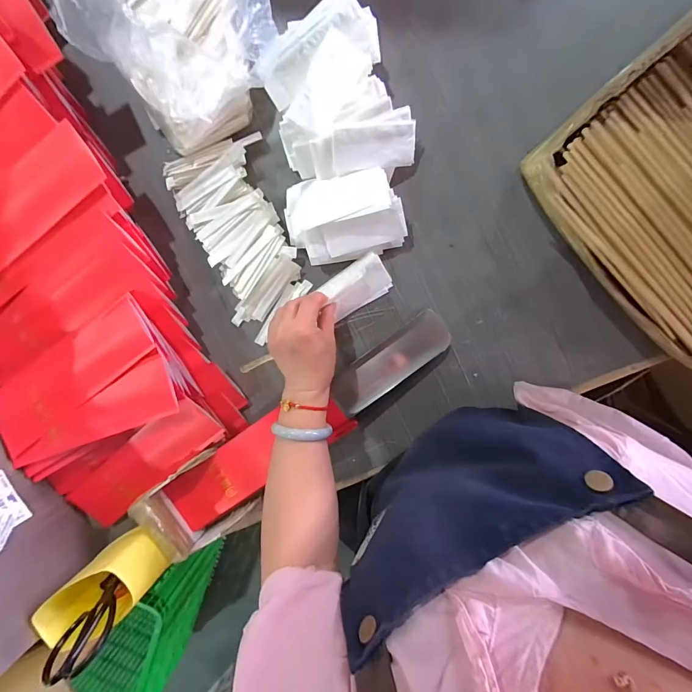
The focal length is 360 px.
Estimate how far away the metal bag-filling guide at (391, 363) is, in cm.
46.6
